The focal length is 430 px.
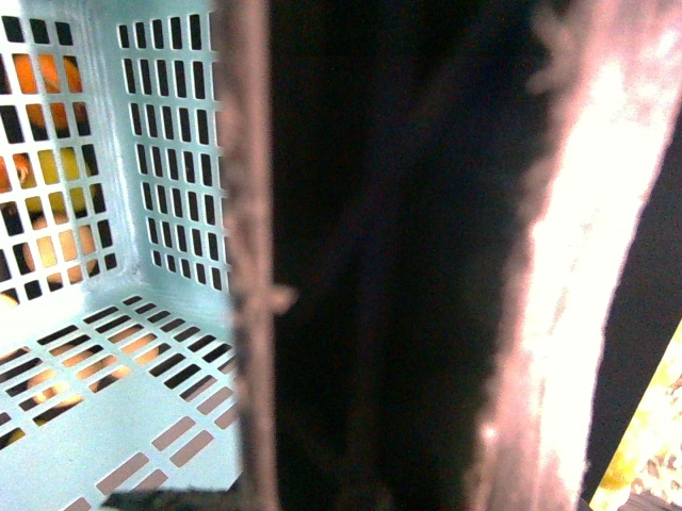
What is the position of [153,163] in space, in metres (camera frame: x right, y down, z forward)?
(-0.127, -0.067, 0.287)

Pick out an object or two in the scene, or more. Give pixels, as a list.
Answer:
- blurred brown handle [250,265]
- floor [174,432]

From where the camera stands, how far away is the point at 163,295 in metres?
0.321

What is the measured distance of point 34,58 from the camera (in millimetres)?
239

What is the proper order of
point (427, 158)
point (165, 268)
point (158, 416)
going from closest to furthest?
1. point (427, 158)
2. point (158, 416)
3. point (165, 268)

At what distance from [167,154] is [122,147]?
0.039 metres

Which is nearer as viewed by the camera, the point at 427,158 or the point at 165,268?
the point at 427,158

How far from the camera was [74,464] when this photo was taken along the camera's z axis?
206 mm

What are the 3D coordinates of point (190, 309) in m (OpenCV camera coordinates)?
(-0.110, 0.035, 0.311)

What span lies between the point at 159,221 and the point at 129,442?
15.1 centimetres

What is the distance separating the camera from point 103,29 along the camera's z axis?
0.257 meters

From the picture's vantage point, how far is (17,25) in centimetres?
23.0

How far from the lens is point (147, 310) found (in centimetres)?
31.3

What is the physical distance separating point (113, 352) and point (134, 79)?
0.175 meters

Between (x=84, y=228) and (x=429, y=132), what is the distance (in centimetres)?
28.3

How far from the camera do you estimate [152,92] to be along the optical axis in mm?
265

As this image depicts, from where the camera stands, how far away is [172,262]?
1.028 ft

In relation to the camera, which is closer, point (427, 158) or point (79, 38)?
point (427, 158)
